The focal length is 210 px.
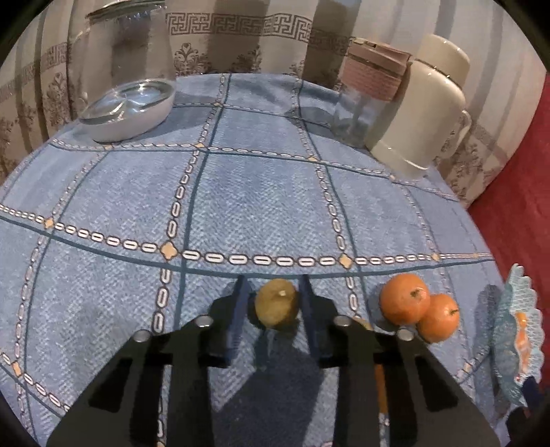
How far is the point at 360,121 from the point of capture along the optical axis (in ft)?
0.97

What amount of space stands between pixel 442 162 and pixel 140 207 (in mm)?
846

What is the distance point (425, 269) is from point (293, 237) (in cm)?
13.9

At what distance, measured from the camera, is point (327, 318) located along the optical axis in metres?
0.08

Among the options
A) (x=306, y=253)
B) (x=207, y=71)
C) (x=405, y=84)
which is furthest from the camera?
(x=207, y=71)

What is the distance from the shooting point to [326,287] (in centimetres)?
13.8

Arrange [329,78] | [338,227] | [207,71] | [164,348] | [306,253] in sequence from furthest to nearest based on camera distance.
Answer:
[329,78]
[207,71]
[338,227]
[306,253]
[164,348]

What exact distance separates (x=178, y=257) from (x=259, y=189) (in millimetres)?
89

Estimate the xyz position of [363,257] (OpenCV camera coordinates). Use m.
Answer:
(0.074, 0.025, 0.159)

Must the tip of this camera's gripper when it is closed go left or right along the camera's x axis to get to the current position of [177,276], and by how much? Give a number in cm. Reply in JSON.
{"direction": "left", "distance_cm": 5.9}

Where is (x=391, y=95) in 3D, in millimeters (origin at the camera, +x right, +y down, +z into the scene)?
(167, -183, 219)

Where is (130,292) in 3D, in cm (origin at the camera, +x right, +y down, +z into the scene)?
(-8.8, 4.1, 10.5)

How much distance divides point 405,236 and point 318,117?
25.2 centimetres

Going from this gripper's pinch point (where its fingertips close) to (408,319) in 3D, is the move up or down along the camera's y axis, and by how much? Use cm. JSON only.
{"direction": "down", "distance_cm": 2.9}

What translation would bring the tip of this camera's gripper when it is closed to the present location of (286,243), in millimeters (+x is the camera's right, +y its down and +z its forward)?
(10, -22, 22)

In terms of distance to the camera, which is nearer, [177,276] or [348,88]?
[177,276]

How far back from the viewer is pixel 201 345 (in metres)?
0.06

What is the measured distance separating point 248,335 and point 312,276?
0.06m

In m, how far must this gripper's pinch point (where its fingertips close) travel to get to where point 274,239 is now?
0.03

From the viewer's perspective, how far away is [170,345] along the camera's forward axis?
0.201 ft

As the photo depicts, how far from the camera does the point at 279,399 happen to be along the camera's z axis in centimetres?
8.7

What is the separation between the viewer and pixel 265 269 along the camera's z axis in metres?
0.14

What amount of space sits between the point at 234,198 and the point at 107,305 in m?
0.13

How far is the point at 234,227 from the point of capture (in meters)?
0.15

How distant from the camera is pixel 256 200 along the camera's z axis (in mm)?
172

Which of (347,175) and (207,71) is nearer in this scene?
(347,175)
